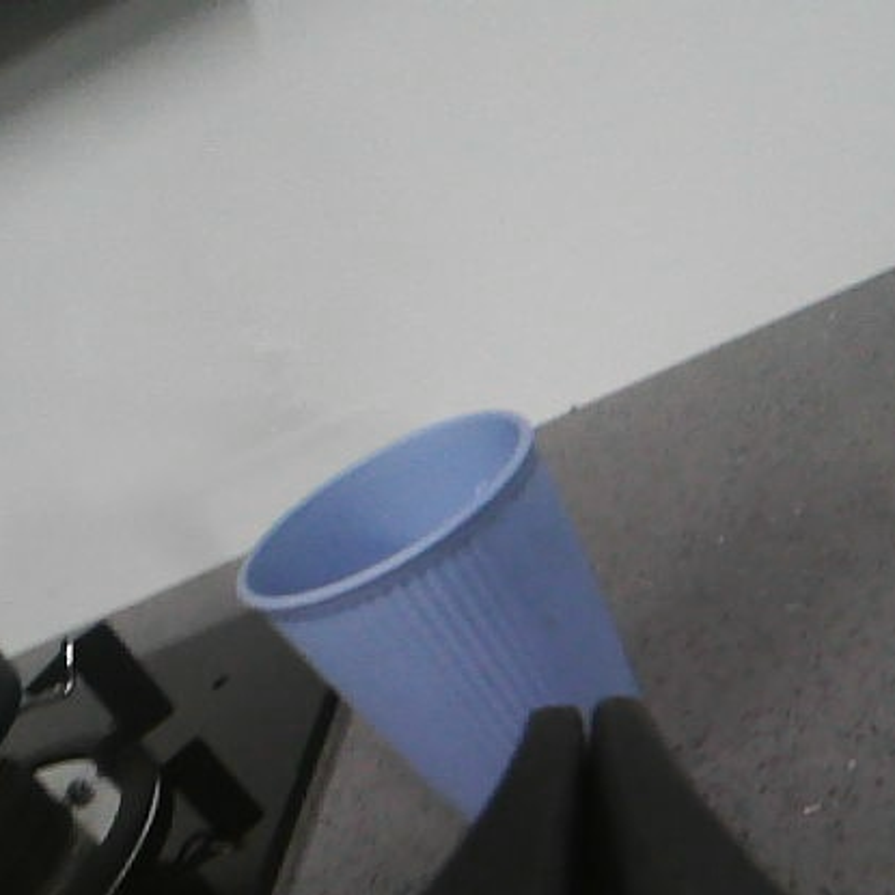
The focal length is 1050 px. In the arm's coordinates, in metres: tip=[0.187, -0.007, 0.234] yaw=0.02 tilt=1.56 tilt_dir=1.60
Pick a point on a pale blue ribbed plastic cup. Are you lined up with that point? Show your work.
Pale blue ribbed plastic cup: pixel (432, 581)
Going straight down, the gripper lands: below the picture
Offset right in the picture ≈ -0.044 m
Offset up in the picture ≈ 0.112 m
Picture right, in the arm's axes = (cos(yaw), sin(yaw)) = (cos(0.02), sin(0.02)) = (1.000, 0.020)
Picture up, in the arm's axes = (-sin(yaw), cos(yaw)) = (-0.020, 1.000)
Move = offset right * picture right + offset up * picture up = -0.044 * (1.000, 0.020) + 0.112 * (-0.020, 1.000) = (-0.046, 0.111) m
Target = tip + move = (0.187, -0.007) + (-0.046, 0.111) = (0.141, 0.104) m
Distance to move = sqrt((-0.046)^2 + 0.111^2) = 0.120 m
Lined up (within 0.02 m)? 0.120 >= 0.02, so no
